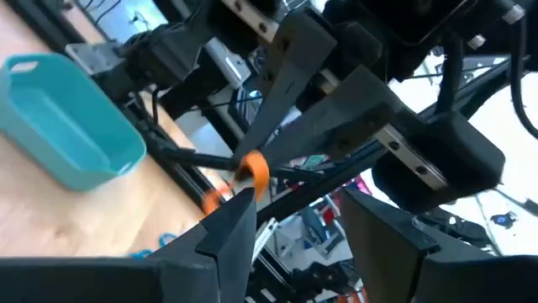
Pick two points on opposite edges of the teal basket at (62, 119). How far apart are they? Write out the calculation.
Actual size ≈ 11.3 cm
Edge pixels: (29, 153), (97, 86)
Apparent size = √((97 − 29)² + (153 − 86)²) = 95 px
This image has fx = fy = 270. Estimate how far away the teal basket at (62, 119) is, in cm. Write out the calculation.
Distance = focal length × actual size / apparent size = 270 × 11.3 / 95 = 32.1 cm
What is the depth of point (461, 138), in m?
0.13
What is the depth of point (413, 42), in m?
0.14
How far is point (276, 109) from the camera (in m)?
0.12
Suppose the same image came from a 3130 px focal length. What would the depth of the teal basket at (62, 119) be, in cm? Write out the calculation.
Distance = focal length × actual size / apparent size = 3130 × 11.3 / 95 = 372.3 cm
